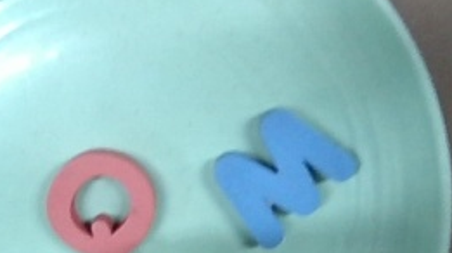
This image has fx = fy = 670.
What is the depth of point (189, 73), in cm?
20.9
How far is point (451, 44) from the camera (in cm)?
21.3
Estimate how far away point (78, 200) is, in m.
0.212
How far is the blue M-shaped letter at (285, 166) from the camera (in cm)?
20.2
